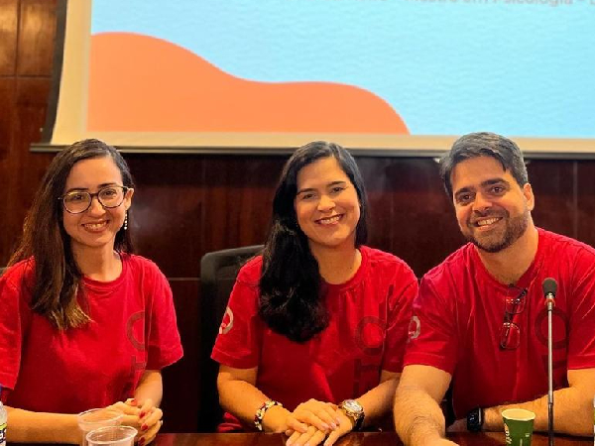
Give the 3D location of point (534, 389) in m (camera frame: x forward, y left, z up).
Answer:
(1.61, -0.66, -0.46)

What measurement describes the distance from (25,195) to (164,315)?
124cm

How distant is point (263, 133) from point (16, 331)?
1.34m

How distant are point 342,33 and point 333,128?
1.33 ft

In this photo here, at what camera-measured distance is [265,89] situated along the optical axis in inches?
98.1

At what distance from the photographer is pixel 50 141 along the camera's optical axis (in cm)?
249

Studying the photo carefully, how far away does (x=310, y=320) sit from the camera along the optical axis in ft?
5.54

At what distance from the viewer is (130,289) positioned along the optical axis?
1.65m

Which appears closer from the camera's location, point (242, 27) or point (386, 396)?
point (386, 396)

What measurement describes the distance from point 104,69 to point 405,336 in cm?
169

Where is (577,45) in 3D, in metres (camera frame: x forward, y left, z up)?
(2.43, -1.18, 0.75)

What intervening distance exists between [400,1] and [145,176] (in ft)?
4.37

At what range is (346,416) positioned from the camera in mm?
1490

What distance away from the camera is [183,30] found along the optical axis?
2.48 metres

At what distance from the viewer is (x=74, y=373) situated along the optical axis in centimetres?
152

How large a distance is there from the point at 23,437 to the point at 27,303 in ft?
1.09

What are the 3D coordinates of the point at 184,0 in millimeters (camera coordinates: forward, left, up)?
(2485, 477, 944)

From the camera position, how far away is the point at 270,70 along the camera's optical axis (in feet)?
8.17

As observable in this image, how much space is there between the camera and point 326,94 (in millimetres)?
2486

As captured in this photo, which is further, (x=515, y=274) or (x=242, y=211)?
(x=242, y=211)
